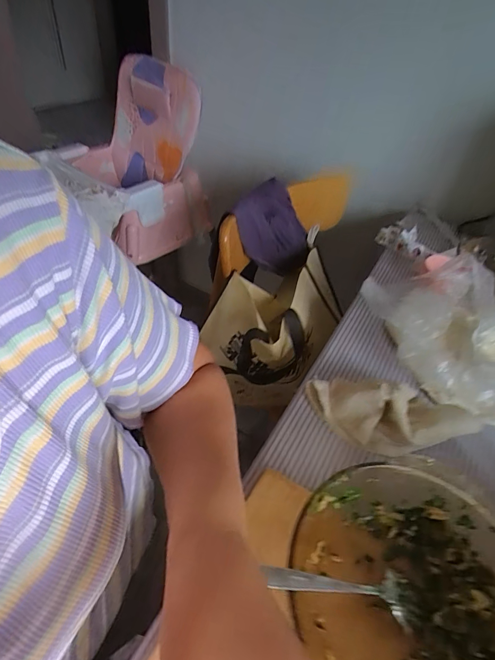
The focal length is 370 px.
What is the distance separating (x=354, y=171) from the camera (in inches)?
32.58

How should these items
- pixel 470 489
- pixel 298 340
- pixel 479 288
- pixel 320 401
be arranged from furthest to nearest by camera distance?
pixel 298 340, pixel 479 288, pixel 320 401, pixel 470 489

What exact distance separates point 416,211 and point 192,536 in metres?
0.97

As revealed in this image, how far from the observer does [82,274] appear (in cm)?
20.1

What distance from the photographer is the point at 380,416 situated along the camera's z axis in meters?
0.47

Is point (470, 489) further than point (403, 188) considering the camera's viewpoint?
No

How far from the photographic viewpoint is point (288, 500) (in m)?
0.38

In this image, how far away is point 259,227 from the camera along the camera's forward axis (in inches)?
30.16

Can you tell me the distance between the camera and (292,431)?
1.635ft

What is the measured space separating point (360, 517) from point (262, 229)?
566 mm

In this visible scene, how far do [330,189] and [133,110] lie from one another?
2.197 ft

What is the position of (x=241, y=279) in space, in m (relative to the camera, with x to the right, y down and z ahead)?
(-0.012, -0.096, 0.717)

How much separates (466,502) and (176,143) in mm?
1053

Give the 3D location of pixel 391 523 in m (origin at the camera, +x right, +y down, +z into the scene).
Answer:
(0.142, 0.190, 0.367)

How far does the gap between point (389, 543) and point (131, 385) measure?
29.4cm

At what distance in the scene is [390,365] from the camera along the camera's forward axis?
585mm

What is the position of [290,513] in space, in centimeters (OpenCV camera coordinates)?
(4.2, 18.2, 37.1)

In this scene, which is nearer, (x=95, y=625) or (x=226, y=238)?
(x=95, y=625)

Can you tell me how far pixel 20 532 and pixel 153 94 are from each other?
1.11 metres

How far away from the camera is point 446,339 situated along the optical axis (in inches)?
21.37

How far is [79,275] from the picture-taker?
0.20 m

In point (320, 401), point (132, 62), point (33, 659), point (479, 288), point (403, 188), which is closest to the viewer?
point (33, 659)

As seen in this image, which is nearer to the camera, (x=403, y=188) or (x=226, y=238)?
(x=226, y=238)
